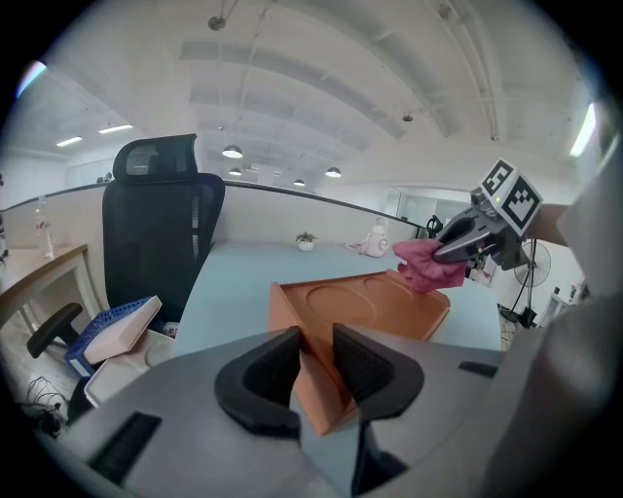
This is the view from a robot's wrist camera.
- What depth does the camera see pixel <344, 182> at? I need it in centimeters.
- about 496 cm
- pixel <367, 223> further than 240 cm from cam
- no
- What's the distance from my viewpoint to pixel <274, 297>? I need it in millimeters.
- about 146 mm
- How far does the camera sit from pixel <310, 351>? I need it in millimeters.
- about 100 mm
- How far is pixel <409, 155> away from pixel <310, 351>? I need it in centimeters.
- about 476 cm
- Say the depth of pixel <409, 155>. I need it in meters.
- about 3.11 m
